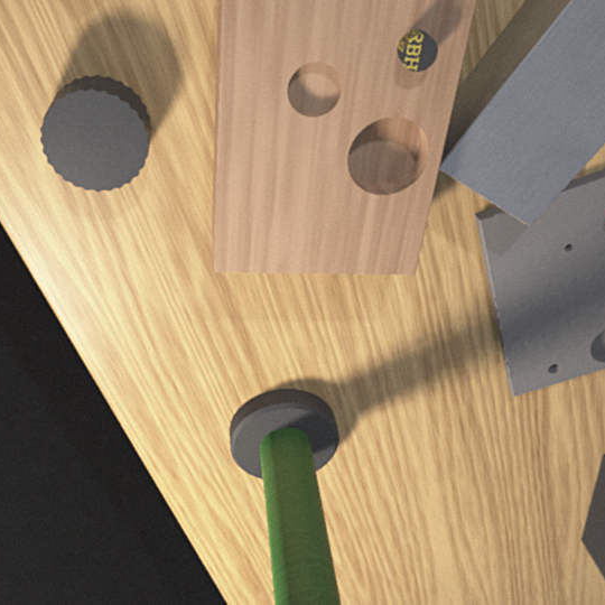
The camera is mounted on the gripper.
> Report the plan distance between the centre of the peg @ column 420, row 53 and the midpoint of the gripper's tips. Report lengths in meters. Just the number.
0.102
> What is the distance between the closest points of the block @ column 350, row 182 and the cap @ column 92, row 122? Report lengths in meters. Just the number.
0.039
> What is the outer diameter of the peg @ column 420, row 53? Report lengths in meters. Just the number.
0.018
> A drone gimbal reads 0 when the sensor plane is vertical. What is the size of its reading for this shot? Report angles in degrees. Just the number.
55
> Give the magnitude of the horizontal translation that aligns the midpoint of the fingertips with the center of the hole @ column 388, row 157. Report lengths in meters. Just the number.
0.113
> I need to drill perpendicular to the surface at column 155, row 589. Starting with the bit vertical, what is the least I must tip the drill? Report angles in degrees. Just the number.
90
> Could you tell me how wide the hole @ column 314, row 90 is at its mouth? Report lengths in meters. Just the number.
0.029
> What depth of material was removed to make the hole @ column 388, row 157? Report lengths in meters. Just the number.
0.016
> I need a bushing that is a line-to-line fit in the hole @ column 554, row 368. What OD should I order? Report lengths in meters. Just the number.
0.010
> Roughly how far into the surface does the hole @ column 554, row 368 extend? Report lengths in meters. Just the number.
0.006
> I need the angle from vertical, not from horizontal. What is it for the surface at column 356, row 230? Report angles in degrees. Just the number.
90
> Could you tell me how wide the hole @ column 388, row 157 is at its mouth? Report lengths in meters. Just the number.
0.046
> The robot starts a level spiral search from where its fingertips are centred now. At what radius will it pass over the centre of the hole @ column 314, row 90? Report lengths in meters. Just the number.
0.057
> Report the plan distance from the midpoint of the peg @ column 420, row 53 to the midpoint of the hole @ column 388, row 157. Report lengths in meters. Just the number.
0.059
